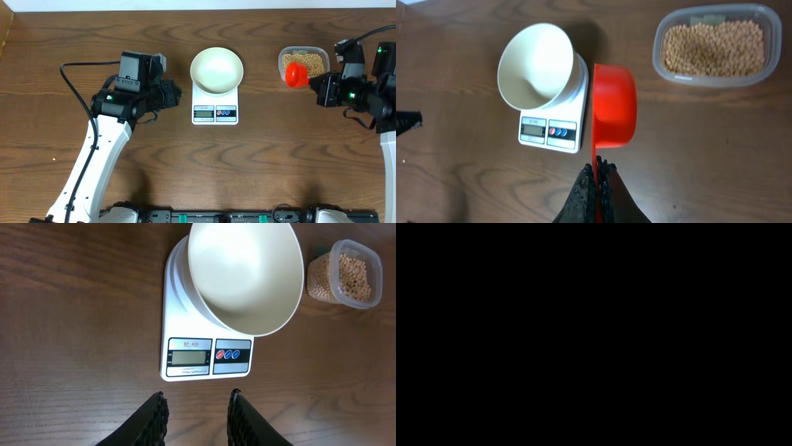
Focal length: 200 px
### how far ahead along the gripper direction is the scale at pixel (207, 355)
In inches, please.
About 7.3 inches.

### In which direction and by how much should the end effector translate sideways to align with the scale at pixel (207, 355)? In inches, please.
Right by 0.5 inches.

